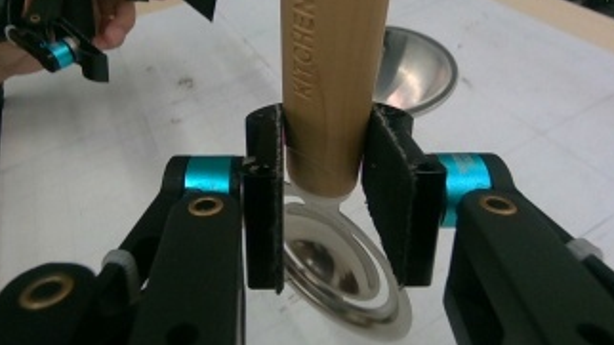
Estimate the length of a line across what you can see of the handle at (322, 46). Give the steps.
Physical size ≈ 2.1 cm
Edges: (283, 46), (380, 46)
Size in the image = 380 − 283 = 97 px
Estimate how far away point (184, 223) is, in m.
0.063
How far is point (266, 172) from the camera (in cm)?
7.6
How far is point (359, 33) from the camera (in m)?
0.085
